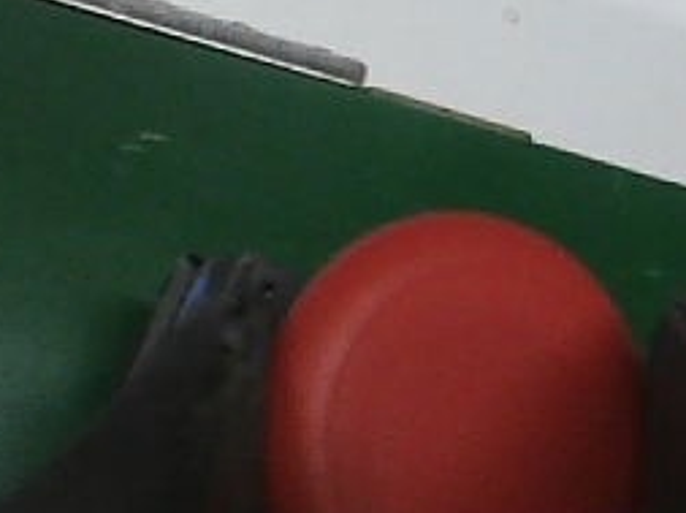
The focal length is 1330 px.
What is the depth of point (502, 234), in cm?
12.6
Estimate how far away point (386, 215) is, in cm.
21.9
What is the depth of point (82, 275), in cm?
19.8
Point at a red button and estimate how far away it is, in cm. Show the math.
Location: (454, 373)
Endpoints: (267, 437), (638, 437)
Span in pixels = 638 − 267 = 371 px
Actual span ≈ 3.4 cm
Depth = focal length × actual span / span in pixels = 1330 × 3.4 / 371 = 12.2 cm
